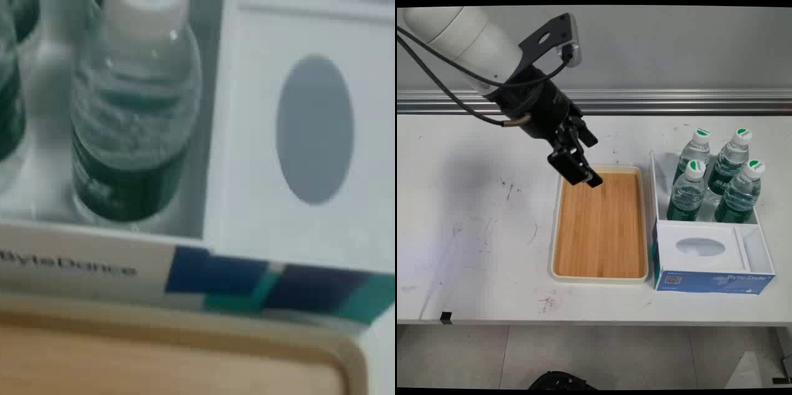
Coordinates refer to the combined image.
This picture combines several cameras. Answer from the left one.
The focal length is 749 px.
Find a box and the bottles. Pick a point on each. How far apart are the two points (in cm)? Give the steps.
Box: pixel (5, 254), depth ≈ 40.4 cm
Bottles: pixel (136, 111), depth ≈ 32.7 cm
Gap in the image plane ≈ 8.7 cm
Depth gap = 40.4 − 32.7 = 7.7 cm
Distance = √(gap in the image plane² + depth gap²) = √(8.7² + 7.7²) = 11.6 cm
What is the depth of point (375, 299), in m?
0.399
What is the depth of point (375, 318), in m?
0.425
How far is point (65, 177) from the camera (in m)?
0.464
